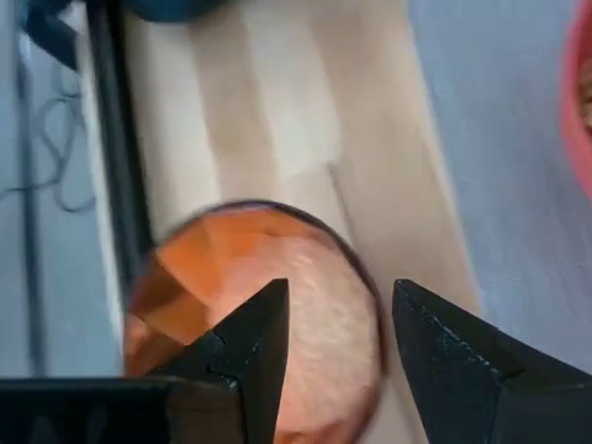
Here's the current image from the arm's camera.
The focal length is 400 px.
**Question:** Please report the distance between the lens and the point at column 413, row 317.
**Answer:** 3.5 inches, roughly.

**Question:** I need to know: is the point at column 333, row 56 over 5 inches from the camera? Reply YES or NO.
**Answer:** YES.

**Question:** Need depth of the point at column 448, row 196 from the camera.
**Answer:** 8.6 inches from the camera.

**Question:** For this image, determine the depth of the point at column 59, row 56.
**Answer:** Its depth is about 12.9 inches.

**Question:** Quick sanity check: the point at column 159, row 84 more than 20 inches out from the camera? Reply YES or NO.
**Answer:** NO.

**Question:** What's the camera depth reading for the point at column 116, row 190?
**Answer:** Around 10.7 inches.

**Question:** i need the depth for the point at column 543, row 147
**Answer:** I'd estimate 8.2 inches.

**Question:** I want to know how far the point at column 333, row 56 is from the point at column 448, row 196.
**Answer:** Around 4.6 inches, point to point.

